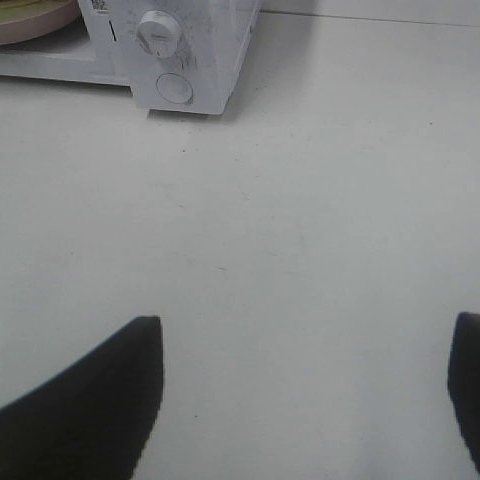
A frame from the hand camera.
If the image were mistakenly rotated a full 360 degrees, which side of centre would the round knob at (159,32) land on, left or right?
left
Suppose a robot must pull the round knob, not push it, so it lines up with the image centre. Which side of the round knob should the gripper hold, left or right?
right
